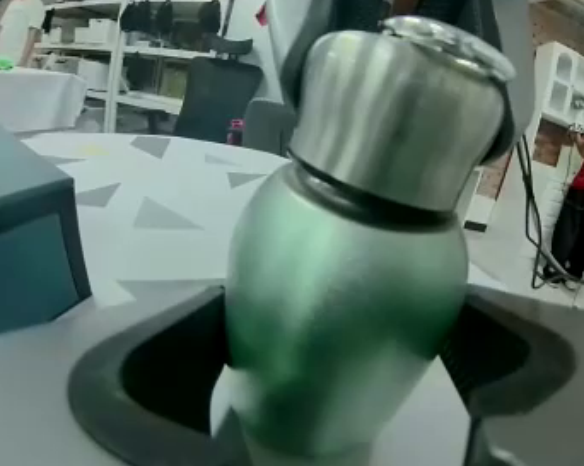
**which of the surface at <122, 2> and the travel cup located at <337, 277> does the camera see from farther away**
surface at <122, 2>

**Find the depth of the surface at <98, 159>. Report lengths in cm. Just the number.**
29.6

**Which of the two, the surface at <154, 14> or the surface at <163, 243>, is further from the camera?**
surface at <154, 14>

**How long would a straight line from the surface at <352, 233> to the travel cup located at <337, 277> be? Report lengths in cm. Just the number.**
1.3

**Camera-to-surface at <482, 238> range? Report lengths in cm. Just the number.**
219.8

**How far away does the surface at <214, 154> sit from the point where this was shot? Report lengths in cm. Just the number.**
41.0

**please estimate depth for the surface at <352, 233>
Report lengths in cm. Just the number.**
6.6

